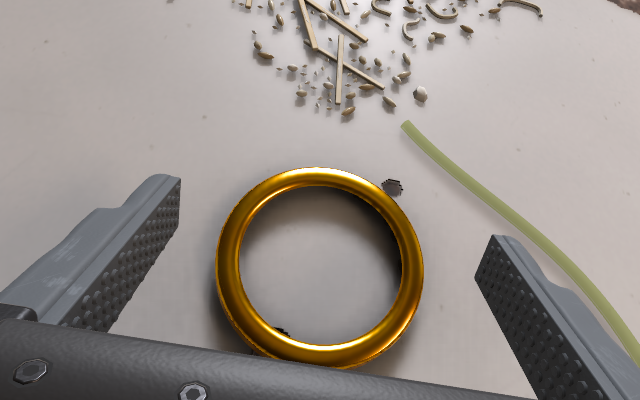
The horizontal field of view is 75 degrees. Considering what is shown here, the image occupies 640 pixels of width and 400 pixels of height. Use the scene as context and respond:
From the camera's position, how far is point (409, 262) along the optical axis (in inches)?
6.92

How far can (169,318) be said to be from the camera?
0.534ft

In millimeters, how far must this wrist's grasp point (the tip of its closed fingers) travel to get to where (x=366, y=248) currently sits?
39

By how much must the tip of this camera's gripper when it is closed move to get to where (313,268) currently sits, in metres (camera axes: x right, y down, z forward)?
(-0.008, 0.018, 0.027)

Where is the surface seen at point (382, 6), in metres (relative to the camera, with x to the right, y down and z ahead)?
(0.038, -0.118, 0.257)

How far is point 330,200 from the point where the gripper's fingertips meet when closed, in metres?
0.044

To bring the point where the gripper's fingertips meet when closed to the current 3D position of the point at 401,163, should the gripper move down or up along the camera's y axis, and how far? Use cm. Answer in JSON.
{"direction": "up", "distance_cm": 2.9}

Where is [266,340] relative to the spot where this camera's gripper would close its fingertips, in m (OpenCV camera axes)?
(-0.025, 0.041, 0.002)

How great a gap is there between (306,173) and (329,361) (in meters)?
0.079

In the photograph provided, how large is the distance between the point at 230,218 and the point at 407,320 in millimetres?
82

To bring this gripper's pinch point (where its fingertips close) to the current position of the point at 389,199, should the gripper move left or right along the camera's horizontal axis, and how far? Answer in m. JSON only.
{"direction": "right", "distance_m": 0.026}

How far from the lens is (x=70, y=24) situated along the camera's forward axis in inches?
8.60

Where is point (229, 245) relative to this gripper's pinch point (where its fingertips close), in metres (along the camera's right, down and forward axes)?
(-0.042, 0.007, 0.016)

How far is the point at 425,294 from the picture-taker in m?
0.181

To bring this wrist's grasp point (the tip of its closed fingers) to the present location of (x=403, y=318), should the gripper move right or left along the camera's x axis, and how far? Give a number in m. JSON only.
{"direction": "right", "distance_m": 0.027}

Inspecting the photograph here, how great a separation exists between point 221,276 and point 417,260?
8.0 cm

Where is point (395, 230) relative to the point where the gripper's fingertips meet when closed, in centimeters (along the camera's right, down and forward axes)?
(2.7, 0.2, 3.0)

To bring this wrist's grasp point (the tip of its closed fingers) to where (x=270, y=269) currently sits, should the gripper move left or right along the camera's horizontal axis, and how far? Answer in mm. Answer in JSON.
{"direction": "left", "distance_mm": 26}

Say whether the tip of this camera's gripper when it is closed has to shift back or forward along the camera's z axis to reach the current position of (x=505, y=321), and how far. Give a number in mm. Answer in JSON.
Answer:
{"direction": "back", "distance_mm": 20}

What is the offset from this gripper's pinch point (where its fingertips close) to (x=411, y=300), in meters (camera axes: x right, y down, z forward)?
(0.031, 0.030, 0.016)
